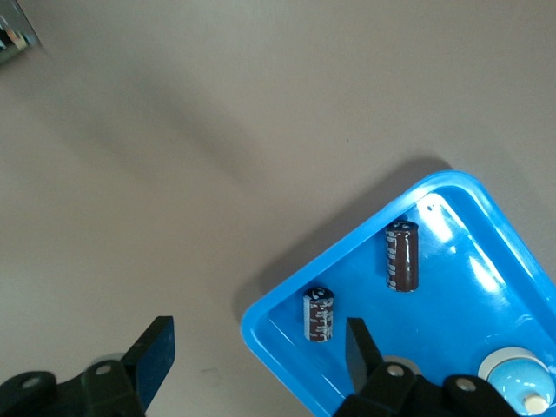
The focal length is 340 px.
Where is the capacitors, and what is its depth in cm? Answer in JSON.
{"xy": [402, 255], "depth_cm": 30.4}
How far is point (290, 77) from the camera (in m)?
0.297
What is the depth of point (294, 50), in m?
0.291
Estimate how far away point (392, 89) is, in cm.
29.4
